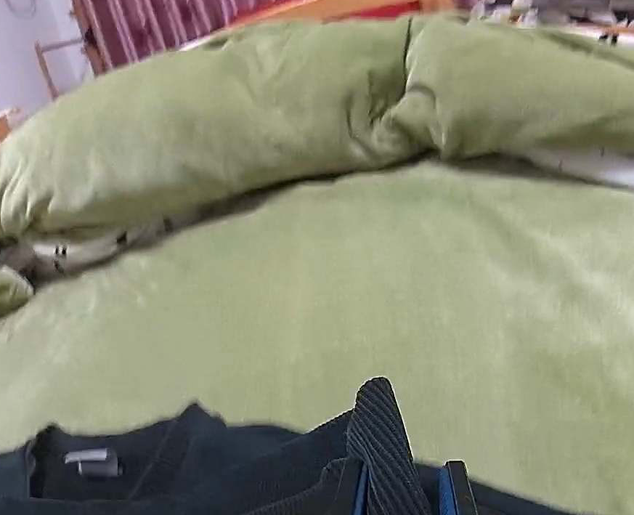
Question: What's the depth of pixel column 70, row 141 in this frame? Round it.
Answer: 53 centimeters

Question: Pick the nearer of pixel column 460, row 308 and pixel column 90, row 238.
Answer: Pixel column 460, row 308

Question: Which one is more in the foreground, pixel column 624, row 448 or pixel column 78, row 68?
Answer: Pixel column 624, row 448

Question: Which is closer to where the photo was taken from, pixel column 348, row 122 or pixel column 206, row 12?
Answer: Pixel column 348, row 122

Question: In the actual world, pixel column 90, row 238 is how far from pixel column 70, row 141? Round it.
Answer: 14 centimeters

